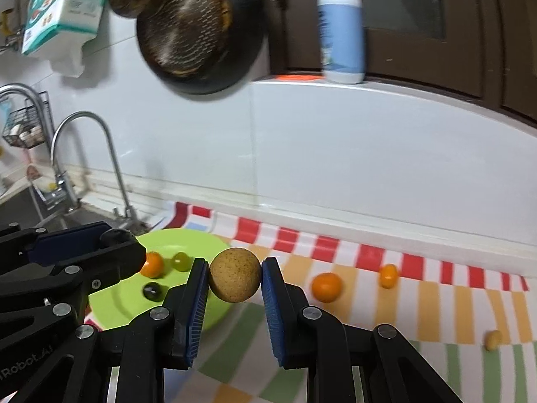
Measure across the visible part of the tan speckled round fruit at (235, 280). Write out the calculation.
Actual size ≈ 2.6 cm
Endpoints: (235, 247), (235, 303)
Size in pixels = 303 - 247 = 56 px
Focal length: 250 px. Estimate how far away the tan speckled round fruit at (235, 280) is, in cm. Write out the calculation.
Distance from the camera = focal length * actual size / size in pixels = 250 * 2.6 / 56 = 11.6 cm
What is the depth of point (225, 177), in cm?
43.9
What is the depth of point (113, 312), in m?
0.28
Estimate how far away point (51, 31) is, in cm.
28.8
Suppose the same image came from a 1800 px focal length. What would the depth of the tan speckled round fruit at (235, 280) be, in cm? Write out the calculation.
Distance from the camera = focal length * actual size / size in pixels = 1800 * 2.6 / 56 = 83.6 cm
